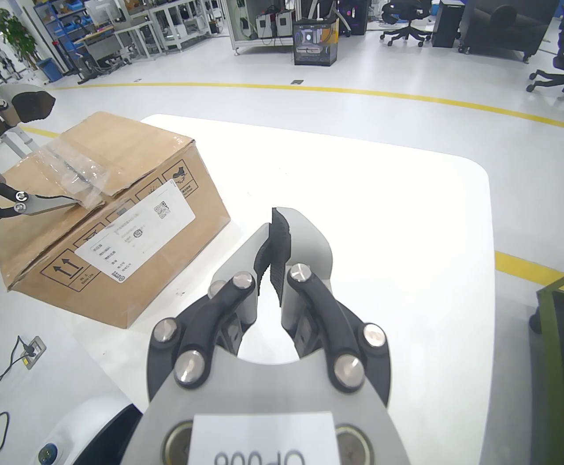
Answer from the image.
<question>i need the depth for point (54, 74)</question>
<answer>About 13.7 feet</answer>
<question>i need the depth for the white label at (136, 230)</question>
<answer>About 0.8 feet</answer>
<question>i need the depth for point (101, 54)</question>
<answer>About 12.5 feet</answer>
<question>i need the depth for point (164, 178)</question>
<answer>About 0.8 feet</answer>
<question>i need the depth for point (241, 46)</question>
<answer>About 9.8 feet</answer>
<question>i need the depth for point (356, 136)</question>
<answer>About 4.8 feet</answer>
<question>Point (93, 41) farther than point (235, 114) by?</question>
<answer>About 5.7 feet</answer>
